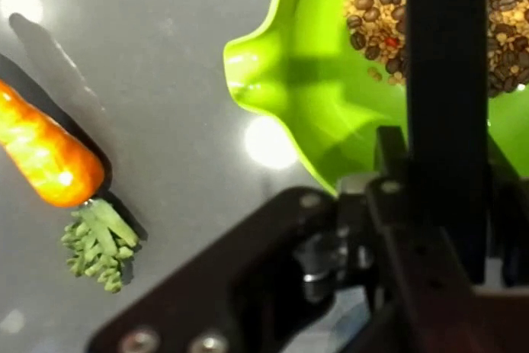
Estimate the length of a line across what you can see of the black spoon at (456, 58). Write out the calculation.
Physical size ≈ 2.0 cm
Opposite edges: (405, 59), (487, 58)
Size in the image = √((487 − 405)² + (59 − 58)²) = 82 px
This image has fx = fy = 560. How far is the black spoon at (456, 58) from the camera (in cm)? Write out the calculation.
Depth = focal length × physical size ÷ size in the image = 560 × 2.0 ÷ 82 = 13.7 cm
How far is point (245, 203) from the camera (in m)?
0.392
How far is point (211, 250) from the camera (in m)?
0.104
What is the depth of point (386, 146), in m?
0.155
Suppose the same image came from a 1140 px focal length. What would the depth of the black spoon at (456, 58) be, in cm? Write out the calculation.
Depth = focal length × physical size ÷ size in the image = 1140 × 2.0 ÷ 82 = 27.8 cm
